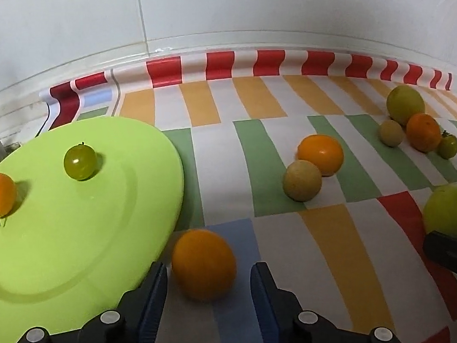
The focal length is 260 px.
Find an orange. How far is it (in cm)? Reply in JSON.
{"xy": [204, 265], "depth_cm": 11.8}
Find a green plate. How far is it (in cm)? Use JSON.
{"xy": [55, 288], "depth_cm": 13.0}
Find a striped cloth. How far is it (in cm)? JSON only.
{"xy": [338, 254], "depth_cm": 14.1}
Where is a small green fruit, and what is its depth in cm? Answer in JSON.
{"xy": [79, 162], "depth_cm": 18.2}
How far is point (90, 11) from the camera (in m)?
0.23
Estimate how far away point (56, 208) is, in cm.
17.6
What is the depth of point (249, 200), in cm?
17.4
